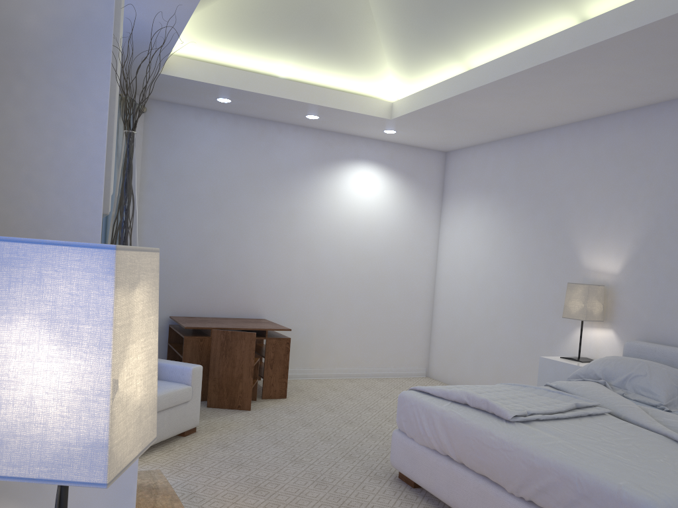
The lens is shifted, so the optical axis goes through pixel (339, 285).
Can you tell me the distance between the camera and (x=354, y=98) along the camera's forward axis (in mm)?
5038

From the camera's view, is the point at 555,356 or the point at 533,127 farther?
the point at 533,127

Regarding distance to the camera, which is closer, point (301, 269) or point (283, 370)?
point (283, 370)

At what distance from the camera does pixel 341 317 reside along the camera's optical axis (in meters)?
6.06

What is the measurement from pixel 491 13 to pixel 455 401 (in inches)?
98.4

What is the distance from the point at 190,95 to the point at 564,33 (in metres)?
2.97

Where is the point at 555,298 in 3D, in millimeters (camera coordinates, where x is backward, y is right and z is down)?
(-4919, 1819, 111)

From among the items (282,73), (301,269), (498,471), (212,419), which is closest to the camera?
(498,471)

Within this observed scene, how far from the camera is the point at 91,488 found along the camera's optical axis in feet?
4.11

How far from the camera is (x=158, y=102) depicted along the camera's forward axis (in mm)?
5156

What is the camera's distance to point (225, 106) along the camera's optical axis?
17.1ft

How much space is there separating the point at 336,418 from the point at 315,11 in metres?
3.08

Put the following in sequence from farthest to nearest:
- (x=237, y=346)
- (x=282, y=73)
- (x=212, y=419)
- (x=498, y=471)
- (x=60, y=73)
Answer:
(x=282, y=73)
(x=237, y=346)
(x=212, y=419)
(x=498, y=471)
(x=60, y=73)

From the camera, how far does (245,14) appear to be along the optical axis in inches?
170

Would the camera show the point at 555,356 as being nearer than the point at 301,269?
Yes

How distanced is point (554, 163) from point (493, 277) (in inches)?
47.7

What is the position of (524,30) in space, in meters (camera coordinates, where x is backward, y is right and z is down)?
(-3.76, 1.19, -1.63)

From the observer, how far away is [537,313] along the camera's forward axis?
16.7 feet

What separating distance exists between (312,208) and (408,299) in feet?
4.86

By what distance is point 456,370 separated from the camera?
20.0 feet

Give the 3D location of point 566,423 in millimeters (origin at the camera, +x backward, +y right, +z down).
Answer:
(-2781, 1079, 653)

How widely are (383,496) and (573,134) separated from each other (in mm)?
3405

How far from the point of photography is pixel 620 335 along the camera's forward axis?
4.33 metres
